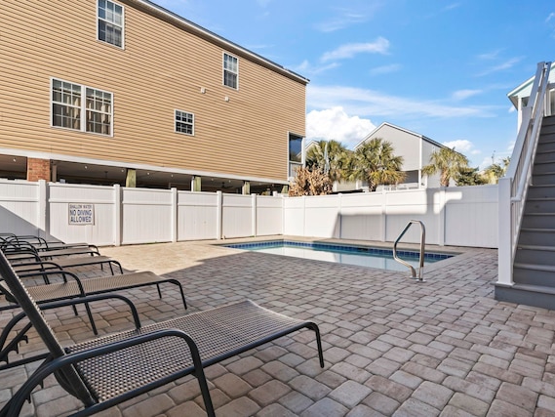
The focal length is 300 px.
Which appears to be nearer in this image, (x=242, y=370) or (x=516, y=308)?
(x=242, y=370)

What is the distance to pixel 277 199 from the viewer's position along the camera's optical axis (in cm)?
1411

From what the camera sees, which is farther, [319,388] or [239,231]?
[239,231]

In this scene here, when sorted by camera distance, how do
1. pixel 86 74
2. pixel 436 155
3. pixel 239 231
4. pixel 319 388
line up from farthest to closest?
pixel 436 155
pixel 239 231
pixel 86 74
pixel 319 388

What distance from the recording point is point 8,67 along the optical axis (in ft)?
27.2

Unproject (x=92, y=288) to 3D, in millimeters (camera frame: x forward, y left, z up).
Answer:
(2943, 1882, -810)

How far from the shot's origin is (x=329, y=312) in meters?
3.39

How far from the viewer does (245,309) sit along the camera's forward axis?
7.90ft

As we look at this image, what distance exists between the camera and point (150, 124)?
11065 mm

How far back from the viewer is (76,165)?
394 inches

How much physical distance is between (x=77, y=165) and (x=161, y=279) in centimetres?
891

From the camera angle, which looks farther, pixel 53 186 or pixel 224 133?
pixel 224 133

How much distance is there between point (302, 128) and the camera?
16.9m

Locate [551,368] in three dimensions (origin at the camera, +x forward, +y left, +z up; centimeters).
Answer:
(225, -197, -115)

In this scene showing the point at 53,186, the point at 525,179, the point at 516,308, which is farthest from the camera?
the point at 53,186

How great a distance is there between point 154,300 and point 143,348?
2.22 metres

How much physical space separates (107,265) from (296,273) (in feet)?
13.5

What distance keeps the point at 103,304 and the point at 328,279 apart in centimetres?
330

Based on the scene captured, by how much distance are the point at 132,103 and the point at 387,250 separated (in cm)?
1013

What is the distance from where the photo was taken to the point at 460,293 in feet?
13.9

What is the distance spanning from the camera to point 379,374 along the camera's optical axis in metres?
2.14

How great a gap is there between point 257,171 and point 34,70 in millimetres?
8983

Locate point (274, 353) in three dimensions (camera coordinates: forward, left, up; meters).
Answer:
(2.44, 0.03, -1.18)
